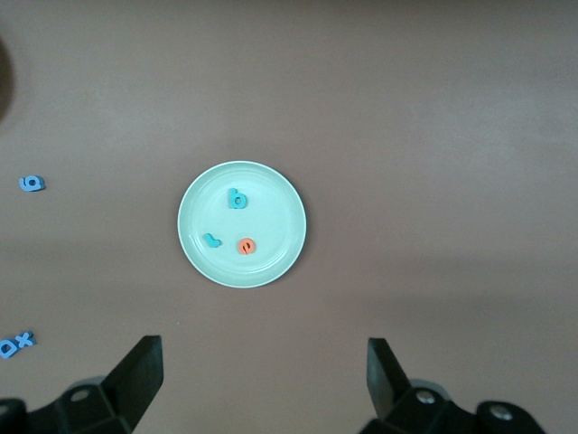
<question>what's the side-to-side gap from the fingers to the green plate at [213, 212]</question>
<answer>It comes to 0.109 m left.</answer>
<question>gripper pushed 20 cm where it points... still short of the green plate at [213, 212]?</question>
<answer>yes</answer>
